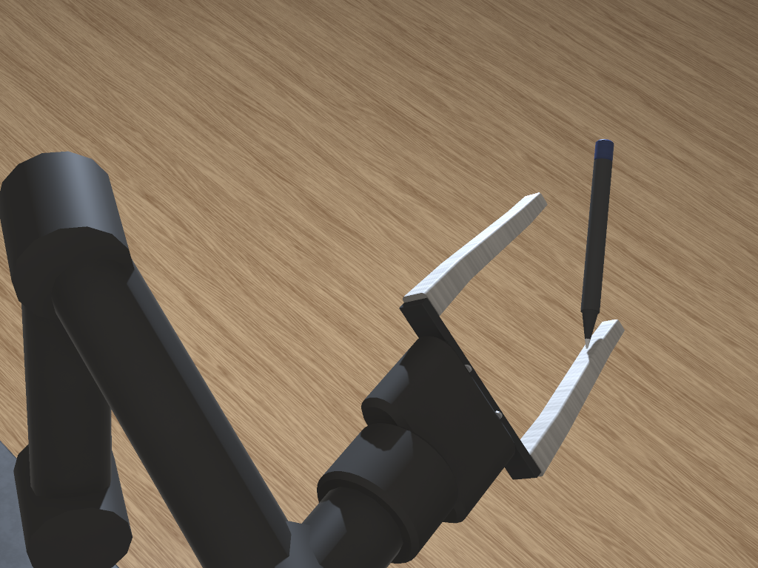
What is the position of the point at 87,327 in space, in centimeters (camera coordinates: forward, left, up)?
(82.0, 15.1, -2.2)

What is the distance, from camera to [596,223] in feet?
3.265

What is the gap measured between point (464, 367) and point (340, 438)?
171.0cm

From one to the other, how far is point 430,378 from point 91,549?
0.253 m

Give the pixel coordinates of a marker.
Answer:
(596, 236)

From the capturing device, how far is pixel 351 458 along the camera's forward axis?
0.835 m

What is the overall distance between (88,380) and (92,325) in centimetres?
8.5

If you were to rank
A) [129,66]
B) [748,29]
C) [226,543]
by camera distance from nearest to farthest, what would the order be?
[226,543]
[129,66]
[748,29]

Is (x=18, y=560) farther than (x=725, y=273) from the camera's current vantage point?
No

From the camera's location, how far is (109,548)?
97.1 cm

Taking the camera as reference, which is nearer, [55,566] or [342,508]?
[342,508]

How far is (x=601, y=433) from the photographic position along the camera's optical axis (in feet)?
8.749

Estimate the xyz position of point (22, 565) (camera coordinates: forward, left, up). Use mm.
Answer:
(1143, 258, -204)

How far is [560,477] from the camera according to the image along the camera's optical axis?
8.435 ft

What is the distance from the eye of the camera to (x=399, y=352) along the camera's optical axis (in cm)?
276.6

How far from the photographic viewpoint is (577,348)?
283.4 cm

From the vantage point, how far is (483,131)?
3.366 meters

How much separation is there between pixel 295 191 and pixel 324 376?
54.4 cm
